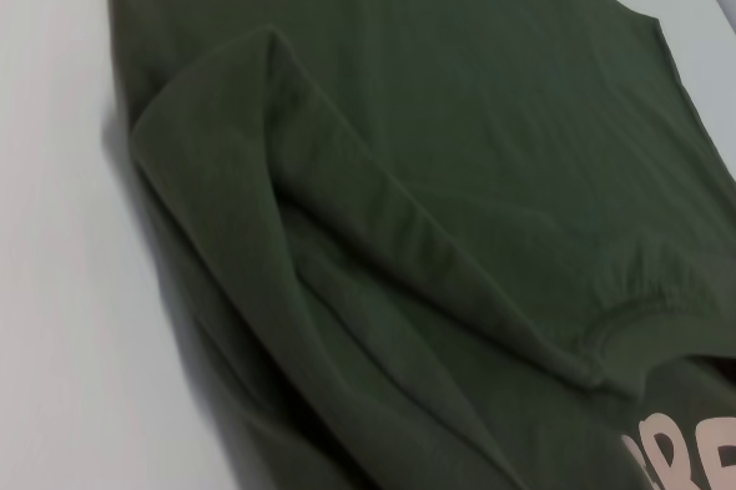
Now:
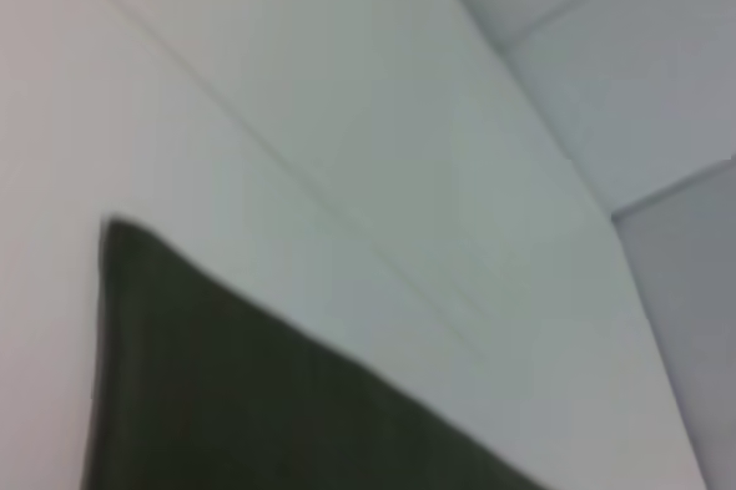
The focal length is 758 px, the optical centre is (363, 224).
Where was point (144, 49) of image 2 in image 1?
out of view
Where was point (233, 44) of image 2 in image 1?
out of view
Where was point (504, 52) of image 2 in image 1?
out of view
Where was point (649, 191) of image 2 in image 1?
out of view
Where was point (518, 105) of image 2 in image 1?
out of view
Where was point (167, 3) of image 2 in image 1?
out of view
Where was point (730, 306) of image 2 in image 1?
out of view
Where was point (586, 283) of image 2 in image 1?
out of view
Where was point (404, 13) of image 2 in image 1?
out of view
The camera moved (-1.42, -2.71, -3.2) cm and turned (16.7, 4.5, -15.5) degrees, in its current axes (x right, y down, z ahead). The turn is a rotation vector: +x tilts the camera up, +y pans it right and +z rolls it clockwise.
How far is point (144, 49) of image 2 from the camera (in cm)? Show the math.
In image 1: out of view, so can't triangulate
Depth by eye ≈ 32.1 cm
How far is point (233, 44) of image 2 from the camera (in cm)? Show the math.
In image 1: out of view, so can't triangulate
Depth by eye ≈ 39.3 cm
